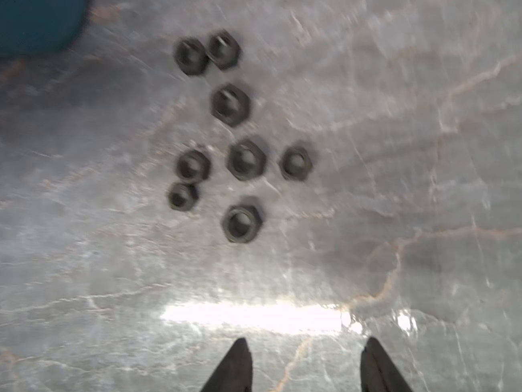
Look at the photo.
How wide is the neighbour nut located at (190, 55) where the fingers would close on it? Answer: 2.1 cm
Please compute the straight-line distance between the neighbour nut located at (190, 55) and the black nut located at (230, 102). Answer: 4.3 cm
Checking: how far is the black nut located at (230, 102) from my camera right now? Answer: 18.6 cm
